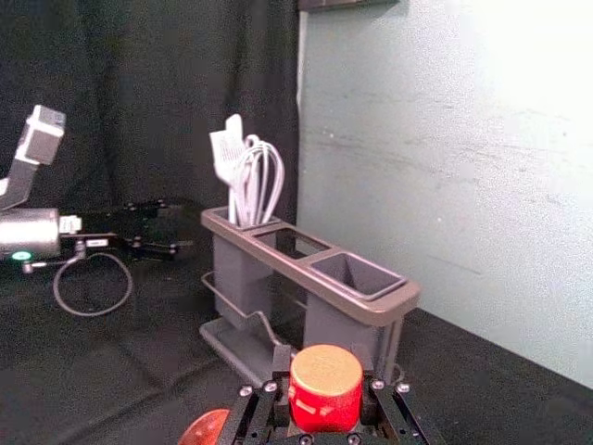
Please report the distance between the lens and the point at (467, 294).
about 78.3 cm
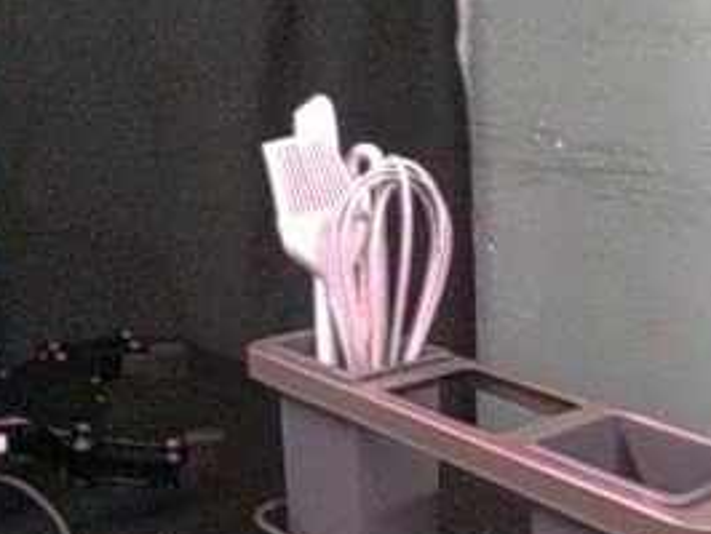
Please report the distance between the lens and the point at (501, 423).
about 111.8 cm
